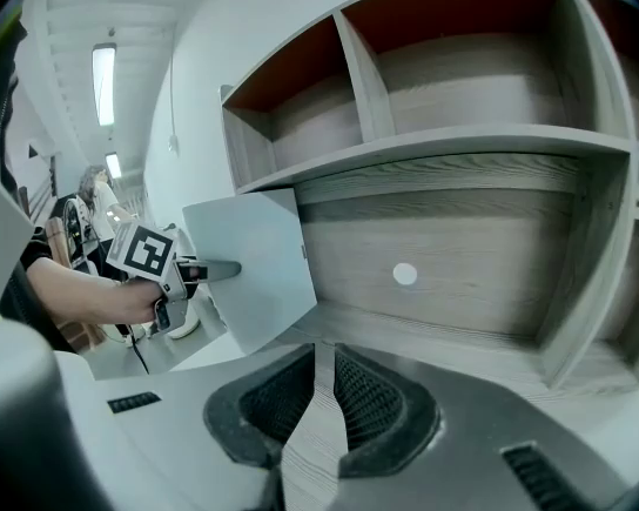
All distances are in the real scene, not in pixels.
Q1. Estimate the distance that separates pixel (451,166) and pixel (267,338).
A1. 18.7 inches

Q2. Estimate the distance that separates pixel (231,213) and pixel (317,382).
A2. 13.4 inches

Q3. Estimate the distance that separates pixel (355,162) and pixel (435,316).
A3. 13.6 inches

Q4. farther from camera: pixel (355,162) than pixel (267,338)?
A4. No

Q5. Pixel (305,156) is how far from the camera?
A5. 15.1 inches

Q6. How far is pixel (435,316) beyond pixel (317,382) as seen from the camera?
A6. 2.3 inches

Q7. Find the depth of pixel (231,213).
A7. 12.1 inches

